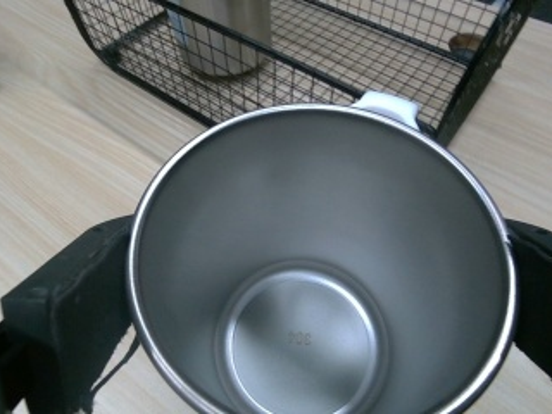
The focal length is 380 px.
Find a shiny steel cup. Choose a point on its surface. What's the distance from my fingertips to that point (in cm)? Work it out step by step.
Where the fingertips would meet: pixel (306, 228), depth ≈ 11.2 cm
Shiny steel cup: pixel (321, 282), depth ≈ 12.8 cm
Ahead = object depth - fingertip depth = 12.8 - 11.2 = 1.6 cm
Right of the fingertips ≈ 0.6 cm
Down from the fingertips ≈ 1.9 cm
Straight-line distance = √(ahead² + right² + down²) = √(1.6² + 0.6² + 1.9²) = 2.6 cm
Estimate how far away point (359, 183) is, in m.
0.108
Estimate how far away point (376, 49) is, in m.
0.372
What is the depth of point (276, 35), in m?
0.385
